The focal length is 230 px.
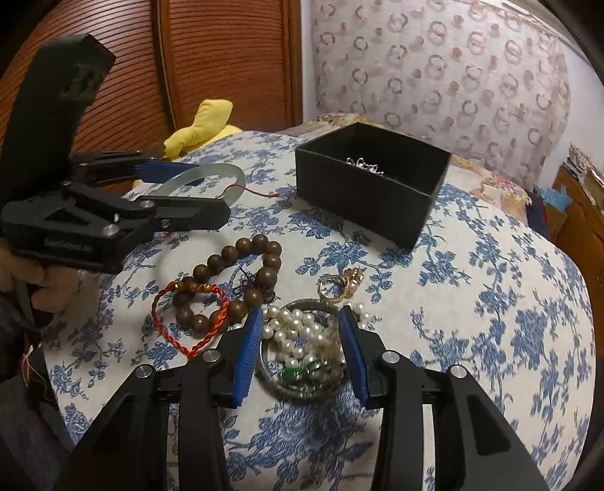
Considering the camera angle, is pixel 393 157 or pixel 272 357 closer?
pixel 272 357

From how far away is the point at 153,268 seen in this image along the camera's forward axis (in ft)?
0.59

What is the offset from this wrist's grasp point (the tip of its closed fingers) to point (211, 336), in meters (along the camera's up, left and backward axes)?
(-0.014, 0.056, -0.002)

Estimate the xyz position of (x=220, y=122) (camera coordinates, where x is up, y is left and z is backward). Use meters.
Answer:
(0.386, 0.235, -0.573)

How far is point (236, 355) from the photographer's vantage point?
0.08 m

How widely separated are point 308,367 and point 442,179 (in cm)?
17.7

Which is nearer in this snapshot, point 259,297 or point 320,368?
point 320,368

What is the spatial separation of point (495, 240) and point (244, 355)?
0.27 m

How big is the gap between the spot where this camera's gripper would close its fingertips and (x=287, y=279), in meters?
0.05

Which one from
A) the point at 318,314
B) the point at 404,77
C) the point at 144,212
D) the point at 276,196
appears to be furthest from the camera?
the point at 404,77

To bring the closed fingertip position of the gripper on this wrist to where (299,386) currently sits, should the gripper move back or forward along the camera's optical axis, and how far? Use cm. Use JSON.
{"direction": "back", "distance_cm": 1.8}

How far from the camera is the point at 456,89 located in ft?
3.78

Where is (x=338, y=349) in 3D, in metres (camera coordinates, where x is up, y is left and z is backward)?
(-0.052, -0.021, -0.119)

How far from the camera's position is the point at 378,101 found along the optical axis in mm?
1621

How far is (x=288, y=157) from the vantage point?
1.021ft

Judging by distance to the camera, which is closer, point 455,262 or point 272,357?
point 272,357

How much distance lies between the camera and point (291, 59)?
94.8 cm

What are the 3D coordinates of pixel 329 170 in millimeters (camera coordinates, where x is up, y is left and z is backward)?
(72, -24, -188)

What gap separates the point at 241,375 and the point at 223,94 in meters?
1.06

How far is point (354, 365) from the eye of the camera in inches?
3.10

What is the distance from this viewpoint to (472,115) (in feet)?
3.98

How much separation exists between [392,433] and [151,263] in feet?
0.72

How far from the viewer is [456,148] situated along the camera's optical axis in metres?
1.49

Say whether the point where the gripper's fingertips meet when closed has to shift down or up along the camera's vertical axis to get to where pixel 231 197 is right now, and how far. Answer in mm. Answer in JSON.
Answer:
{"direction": "up", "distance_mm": 72}

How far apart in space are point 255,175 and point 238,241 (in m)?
0.13

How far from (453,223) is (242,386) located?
9.71 inches

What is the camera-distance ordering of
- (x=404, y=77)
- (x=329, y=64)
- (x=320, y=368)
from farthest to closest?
(x=329, y=64) → (x=404, y=77) → (x=320, y=368)
